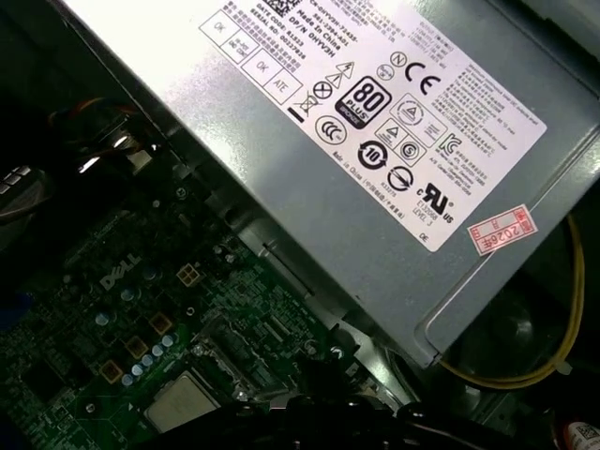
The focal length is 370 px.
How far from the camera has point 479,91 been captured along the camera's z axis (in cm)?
8.8

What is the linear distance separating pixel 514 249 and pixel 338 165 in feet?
0.144

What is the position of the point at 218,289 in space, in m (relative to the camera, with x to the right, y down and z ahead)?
(-0.048, 0.035, 0.219)

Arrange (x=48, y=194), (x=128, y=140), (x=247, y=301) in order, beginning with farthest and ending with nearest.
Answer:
(x=247, y=301) → (x=128, y=140) → (x=48, y=194)

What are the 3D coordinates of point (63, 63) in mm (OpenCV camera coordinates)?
(-89, -62, 137)

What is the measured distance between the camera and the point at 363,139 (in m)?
0.085

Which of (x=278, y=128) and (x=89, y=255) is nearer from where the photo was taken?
(x=278, y=128)

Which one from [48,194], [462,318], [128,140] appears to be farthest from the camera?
[128,140]

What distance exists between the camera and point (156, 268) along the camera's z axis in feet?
0.714

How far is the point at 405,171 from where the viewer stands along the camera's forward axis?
85 mm

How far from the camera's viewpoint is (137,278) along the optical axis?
21.7 cm

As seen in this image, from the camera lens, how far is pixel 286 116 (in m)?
0.086

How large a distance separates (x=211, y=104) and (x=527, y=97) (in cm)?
7.5

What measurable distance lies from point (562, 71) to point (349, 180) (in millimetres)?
60

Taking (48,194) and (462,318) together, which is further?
(48,194)

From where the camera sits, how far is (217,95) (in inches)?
3.40

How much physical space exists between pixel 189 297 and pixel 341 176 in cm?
16.1

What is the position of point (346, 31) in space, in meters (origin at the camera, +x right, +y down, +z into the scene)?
(0.011, -0.048, 0.089)

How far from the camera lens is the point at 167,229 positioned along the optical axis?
22.3 cm

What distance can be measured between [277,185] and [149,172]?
0.150m

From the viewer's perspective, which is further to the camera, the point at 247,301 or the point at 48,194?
the point at 247,301

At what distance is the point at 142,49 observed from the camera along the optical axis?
0.286 ft
